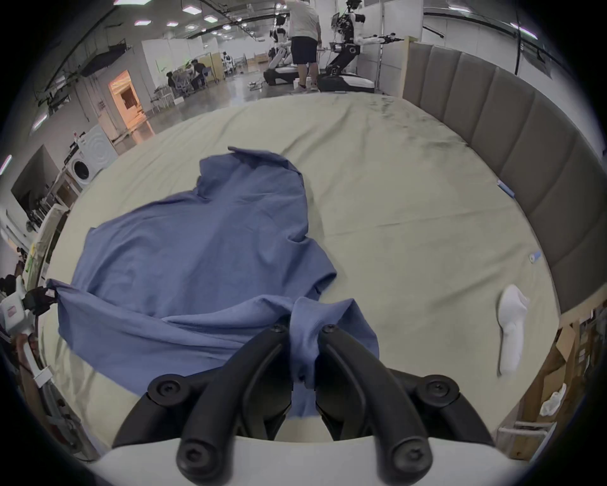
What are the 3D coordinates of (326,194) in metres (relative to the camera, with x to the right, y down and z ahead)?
(0.035, -0.074, 0.264)

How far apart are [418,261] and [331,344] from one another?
0.189 m

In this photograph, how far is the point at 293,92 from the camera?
2.135 metres

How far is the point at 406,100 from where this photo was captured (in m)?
0.599

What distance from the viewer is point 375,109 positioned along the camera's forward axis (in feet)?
1.600

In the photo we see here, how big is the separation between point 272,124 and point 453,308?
0.561m

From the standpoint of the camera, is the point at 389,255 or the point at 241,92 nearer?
the point at 389,255

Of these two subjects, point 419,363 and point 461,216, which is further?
point 461,216

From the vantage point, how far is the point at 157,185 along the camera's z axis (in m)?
0.321

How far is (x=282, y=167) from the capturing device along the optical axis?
11.39 inches

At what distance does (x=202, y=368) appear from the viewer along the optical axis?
12.9 cm

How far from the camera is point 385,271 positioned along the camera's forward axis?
0.650 feet

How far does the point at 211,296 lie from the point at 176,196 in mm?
223

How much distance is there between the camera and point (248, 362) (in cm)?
6.2

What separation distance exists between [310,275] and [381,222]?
0.416 ft

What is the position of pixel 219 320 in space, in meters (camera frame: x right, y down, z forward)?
(-0.076, 0.070, 0.143)

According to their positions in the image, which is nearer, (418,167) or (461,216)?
(461,216)

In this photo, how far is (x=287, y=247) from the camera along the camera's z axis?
207mm

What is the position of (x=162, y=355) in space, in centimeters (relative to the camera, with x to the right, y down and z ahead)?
(-15.1, 12.0, 12.9)

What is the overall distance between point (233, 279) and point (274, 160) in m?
0.209

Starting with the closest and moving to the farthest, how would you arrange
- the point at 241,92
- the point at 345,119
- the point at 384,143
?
the point at 384,143 < the point at 345,119 < the point at 241,92

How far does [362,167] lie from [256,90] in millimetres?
3683

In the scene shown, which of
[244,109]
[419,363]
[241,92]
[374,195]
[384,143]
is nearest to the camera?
[419,363]
